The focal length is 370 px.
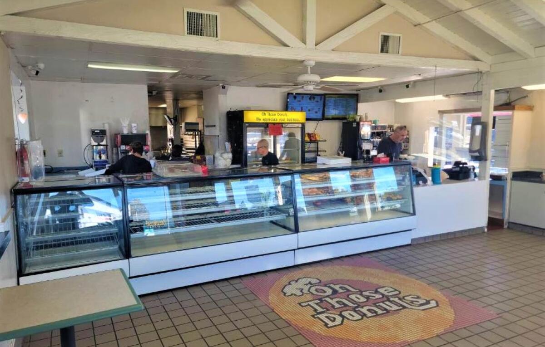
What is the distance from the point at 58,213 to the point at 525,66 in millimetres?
6838

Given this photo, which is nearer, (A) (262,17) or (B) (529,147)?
(A) (262,17)

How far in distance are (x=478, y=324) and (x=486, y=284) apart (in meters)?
1.09

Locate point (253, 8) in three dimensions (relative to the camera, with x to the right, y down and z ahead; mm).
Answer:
(-221, -1935, 4375)

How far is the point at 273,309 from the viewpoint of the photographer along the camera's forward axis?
3.78 meters

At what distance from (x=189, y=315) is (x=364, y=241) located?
2.77 m

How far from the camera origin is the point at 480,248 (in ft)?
18.9

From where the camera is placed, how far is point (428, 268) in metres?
4.89

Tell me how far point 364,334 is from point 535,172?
565 cm

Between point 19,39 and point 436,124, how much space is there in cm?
892

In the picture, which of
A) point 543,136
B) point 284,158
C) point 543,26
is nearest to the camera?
point 543,26

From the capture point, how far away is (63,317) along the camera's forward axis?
188 centimetres

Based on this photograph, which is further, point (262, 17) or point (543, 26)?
point (543, 26)

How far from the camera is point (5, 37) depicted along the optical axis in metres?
3.62

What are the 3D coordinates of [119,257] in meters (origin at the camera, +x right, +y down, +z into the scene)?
(-1.60, 0.88, 3.90)

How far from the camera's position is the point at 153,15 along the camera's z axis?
4031mm

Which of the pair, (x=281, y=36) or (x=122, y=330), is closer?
(x=122, y=330)

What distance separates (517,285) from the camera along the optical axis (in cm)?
436

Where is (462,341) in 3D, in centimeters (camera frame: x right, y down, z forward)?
(163, 144, 319)

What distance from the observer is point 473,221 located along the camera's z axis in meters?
6.54

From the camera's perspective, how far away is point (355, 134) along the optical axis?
9.20 m

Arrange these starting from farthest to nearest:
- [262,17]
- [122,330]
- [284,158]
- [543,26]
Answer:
[284,158] > [543,26] > [262,17] > [122,330]

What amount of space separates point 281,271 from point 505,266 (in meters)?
2.99
